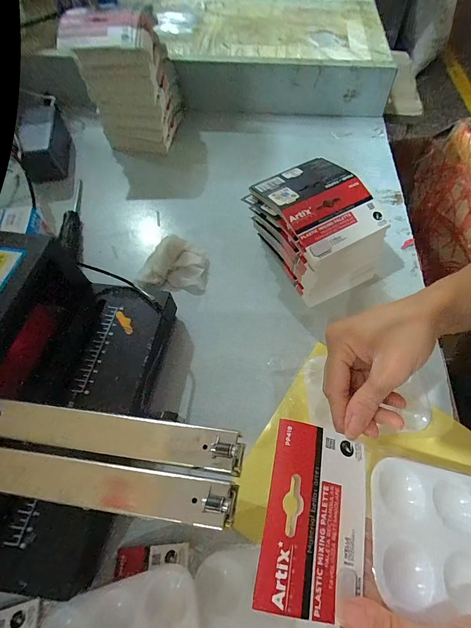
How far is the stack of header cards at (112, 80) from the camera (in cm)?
48.9
